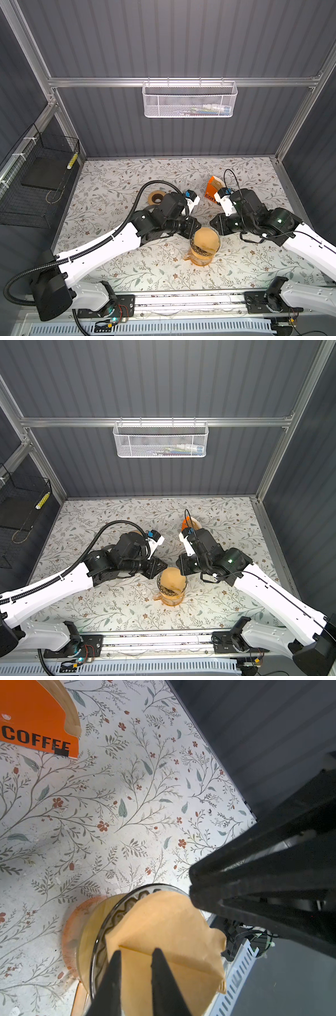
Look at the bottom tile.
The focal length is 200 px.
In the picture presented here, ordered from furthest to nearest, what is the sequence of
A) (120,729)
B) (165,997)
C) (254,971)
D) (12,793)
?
(254,971) → (120,729) → (12,793) → (165,997)

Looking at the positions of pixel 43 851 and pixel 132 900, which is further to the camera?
pixel 43 851

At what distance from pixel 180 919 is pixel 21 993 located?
214mm

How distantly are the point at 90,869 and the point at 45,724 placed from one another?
19.6cm

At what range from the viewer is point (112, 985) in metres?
0.068

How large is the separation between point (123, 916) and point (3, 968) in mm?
183

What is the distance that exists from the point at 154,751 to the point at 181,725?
0.431 feet

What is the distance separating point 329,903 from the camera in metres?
0.101

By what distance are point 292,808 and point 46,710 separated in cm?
28.1

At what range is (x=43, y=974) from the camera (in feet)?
0.716

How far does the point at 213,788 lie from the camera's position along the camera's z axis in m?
0.503

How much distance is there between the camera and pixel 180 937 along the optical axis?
0.143 m

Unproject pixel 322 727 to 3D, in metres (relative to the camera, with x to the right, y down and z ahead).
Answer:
(0.317, -0.236, 0.471)

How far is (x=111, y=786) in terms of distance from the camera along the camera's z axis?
33.7 centimetres

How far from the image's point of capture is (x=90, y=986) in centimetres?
11.5

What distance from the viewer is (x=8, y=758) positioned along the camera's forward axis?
9.76 inches

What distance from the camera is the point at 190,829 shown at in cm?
42.6

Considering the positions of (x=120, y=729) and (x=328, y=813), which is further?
(x=120, y=729)

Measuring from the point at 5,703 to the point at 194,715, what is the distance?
1.642 feet

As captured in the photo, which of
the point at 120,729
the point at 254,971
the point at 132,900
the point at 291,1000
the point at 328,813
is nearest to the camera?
the point at 328,813

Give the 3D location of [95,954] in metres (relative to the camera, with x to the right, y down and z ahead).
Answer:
(-0.047, 0.065, 0.121)

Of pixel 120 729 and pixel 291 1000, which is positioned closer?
pixel 120 729

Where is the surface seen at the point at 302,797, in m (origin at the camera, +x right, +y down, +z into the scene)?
(0.059, -0.022, 0.100)
